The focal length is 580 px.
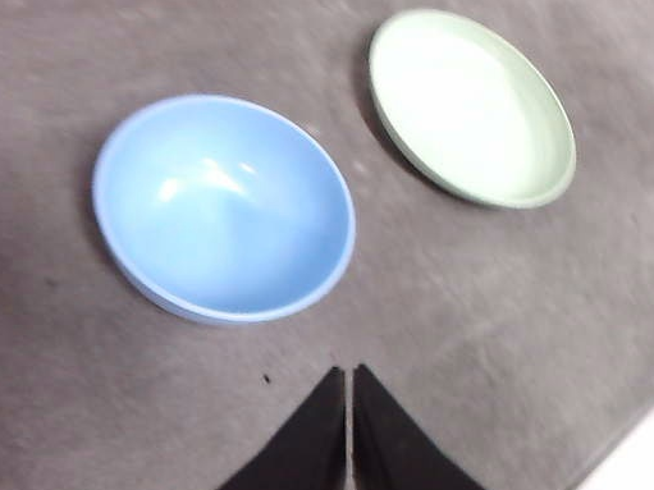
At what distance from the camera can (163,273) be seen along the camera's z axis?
0.32 meters

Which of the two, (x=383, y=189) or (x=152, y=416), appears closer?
(x=152, y=416)

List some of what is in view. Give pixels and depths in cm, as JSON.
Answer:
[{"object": "green plate", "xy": [471, 106], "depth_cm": 51.2}, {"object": "blue bowl", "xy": [227, 207], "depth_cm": 35.5}]

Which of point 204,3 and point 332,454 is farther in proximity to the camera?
point 204,3

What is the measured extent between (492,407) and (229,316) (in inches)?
7.88

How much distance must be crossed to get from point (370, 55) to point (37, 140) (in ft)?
0.89

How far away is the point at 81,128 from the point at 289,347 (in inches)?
7.11

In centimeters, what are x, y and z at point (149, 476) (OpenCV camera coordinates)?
(-8.5, 11.1, 28.3)

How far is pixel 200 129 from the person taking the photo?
33.9 centimetres

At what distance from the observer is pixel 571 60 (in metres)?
0.62

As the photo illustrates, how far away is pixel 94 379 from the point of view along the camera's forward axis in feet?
0.96

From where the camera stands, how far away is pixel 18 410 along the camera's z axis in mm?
275

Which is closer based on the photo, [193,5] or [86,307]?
[86,307]

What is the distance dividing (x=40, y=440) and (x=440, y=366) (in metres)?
0.23

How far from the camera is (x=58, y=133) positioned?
1.139 ft

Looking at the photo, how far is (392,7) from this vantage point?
1.766 ft

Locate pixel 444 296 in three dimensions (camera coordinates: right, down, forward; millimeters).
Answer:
(83, 36, 405)

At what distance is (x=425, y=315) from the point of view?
391mm
